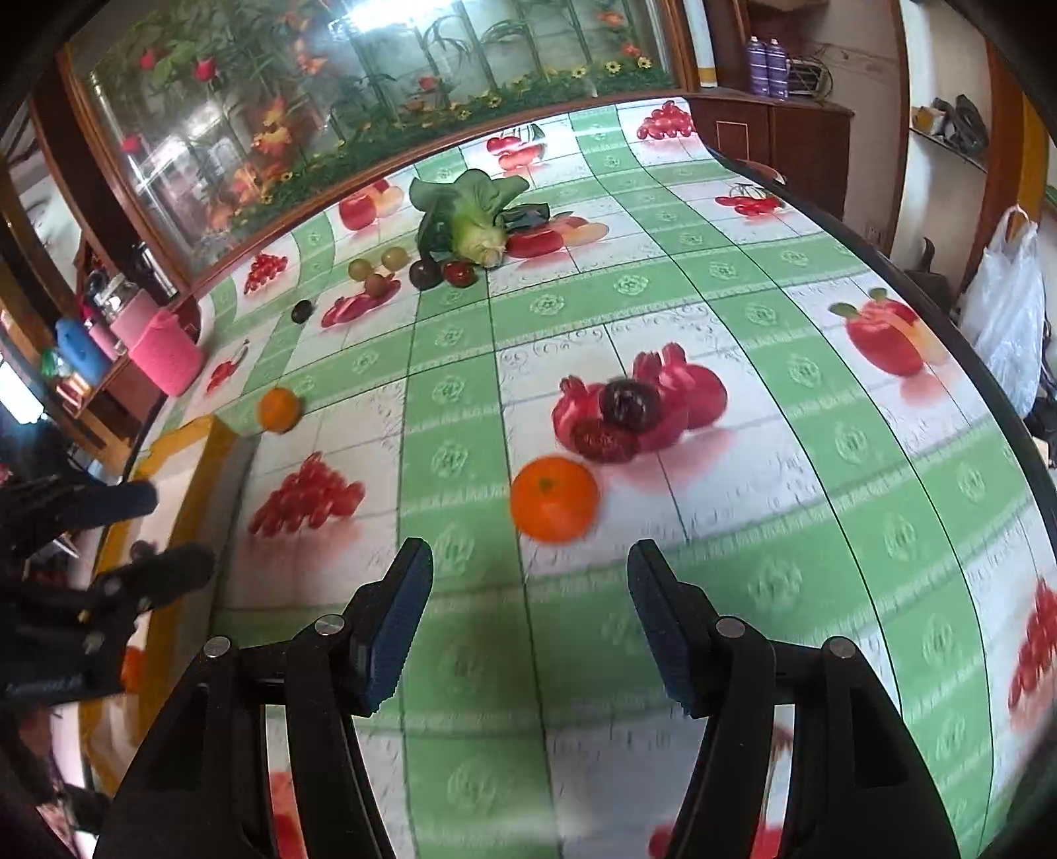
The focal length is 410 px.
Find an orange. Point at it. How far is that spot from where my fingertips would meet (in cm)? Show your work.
Where the fingertips would meet: at (528, 552), depth ≈ 12.9 cm
Orange: at (553, 499), depth ≈ 14.6 cm
Ahead = object depth - fingertip depth = 14.6 - 12.9 = 1.7 cm
Right of the fingertips ≈ 0.9 cm
Down from the fingertips ≈ -1.5 cm
Straight-line distance = √(ahead² + right² + down²) = √(1.7² + 0.9² + (-1.5)²) = 2.4 cm
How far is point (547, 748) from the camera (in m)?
0.12
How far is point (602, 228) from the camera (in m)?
0.31
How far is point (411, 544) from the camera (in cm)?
11.2
